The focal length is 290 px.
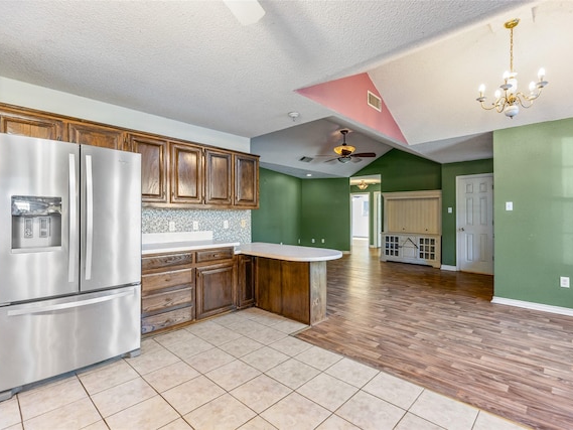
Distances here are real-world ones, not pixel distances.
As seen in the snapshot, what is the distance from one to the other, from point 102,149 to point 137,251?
88 cm

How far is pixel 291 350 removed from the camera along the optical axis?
2.58 m

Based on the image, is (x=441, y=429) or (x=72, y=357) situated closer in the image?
(x=441, y=429)

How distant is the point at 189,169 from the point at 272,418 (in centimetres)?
264

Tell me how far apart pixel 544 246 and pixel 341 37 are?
3.81 m

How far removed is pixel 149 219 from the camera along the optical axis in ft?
11.0

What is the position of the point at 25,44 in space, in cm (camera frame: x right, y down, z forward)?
(-176, -115, 199)

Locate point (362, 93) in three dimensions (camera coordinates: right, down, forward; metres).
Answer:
(1.05, -1.69, 3.94)

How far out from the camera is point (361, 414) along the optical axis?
68.8 inches

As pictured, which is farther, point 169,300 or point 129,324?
point 169,300

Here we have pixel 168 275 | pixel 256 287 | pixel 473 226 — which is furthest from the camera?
pixel 473 226

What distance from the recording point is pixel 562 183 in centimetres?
352

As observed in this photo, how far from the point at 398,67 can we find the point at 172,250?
366cm

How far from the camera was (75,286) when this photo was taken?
2217mm

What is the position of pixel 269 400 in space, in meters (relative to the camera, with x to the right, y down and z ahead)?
(-0.11, 1.23, 1.90)

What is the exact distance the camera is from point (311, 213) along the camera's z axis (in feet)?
30.8

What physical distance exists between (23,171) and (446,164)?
23.1 feet

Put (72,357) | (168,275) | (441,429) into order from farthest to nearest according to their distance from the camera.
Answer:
1. (168,275)
2. (72,357)
3. (441,429)

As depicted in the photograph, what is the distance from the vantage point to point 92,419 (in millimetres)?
1760

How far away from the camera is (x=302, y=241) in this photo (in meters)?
9.57

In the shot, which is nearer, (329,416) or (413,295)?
(329,416)

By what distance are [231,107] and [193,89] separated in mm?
495

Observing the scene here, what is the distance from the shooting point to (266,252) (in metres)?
3.35
